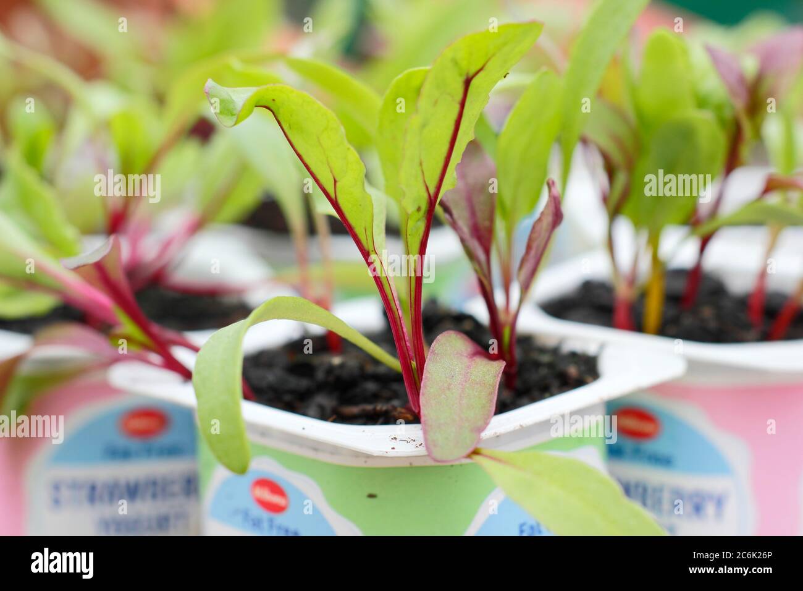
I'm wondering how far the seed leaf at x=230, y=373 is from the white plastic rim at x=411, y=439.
Around 24 mm, point to point.
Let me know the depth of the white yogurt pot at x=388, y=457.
153 mm from the camera.
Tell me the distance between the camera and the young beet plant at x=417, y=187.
It's about 152 mm away.
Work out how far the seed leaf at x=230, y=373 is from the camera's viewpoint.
It's roughly 141 mm from the lens.
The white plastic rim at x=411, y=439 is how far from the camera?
Its depth is about 151 mm.
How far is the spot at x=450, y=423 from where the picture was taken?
I'd estimate 147 mm.
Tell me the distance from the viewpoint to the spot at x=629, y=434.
Maybe 196 mm.
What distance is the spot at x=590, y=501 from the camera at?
Somewhere near 143 mm.
